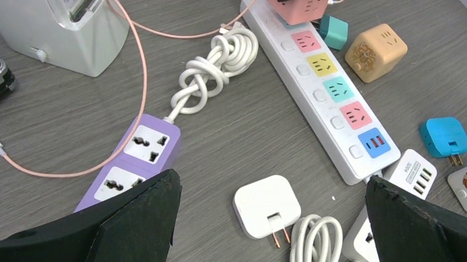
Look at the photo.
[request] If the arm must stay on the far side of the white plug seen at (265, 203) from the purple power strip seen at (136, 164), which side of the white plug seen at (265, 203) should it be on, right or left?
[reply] Right
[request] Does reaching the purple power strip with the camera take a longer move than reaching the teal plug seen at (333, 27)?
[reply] No
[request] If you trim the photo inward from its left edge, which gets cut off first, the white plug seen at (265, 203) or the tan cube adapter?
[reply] The white plug
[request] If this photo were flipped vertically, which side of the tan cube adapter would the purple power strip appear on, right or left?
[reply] Left
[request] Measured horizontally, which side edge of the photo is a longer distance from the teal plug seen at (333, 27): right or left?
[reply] Left
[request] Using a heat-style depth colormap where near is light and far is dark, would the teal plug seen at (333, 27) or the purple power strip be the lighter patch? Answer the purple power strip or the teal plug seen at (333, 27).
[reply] The purple power strip
